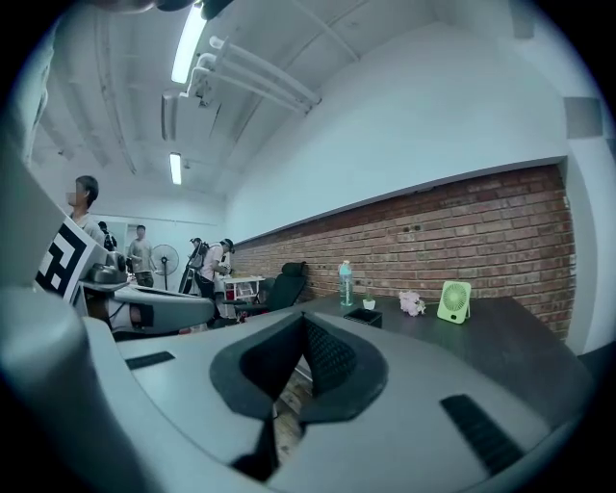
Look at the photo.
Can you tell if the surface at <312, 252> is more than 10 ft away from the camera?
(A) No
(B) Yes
(A) No
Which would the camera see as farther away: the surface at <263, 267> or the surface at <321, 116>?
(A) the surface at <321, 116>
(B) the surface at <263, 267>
(B) the surface at <263, 267>
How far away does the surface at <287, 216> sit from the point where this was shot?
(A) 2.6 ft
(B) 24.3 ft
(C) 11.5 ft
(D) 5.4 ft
(D) 5.4 ft
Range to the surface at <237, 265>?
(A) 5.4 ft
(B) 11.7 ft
(B) 11.7 ft
